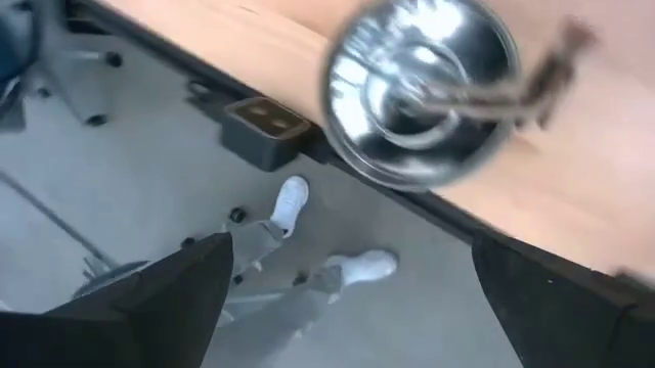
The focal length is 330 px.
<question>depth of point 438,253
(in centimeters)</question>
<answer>104.7 centimetres</answer>
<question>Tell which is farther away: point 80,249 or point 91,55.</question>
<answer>point 80,249</answer>
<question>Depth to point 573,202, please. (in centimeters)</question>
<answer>19.2 centimetres</answer>
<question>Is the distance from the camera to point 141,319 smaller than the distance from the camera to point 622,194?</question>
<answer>yes</answer>
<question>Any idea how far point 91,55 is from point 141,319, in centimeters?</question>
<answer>182.3 centimetres</answer>
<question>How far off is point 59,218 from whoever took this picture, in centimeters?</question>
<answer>212.1 centimetres</answer>
